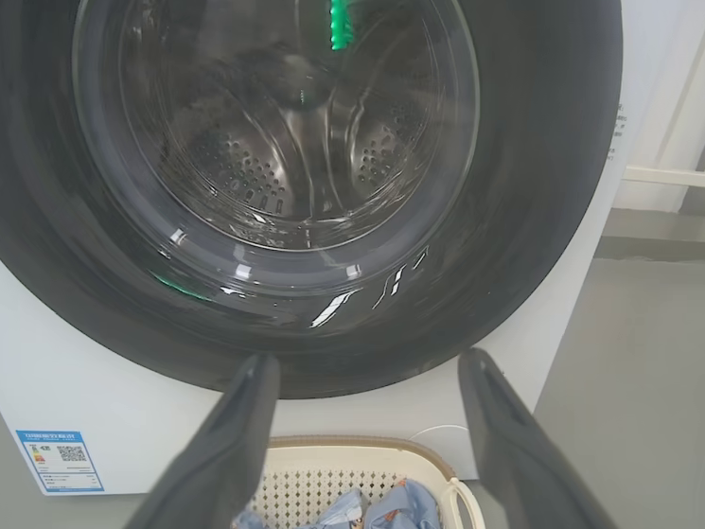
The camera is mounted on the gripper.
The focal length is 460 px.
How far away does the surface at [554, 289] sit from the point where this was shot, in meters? 0.455 m
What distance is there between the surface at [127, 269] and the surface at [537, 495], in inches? 15.5 in
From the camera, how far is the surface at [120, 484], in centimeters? 53.9 cm
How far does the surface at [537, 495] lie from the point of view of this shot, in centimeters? 6.5 cm
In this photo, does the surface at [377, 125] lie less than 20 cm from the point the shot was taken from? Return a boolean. false
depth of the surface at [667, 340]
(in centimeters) 97.3 cm
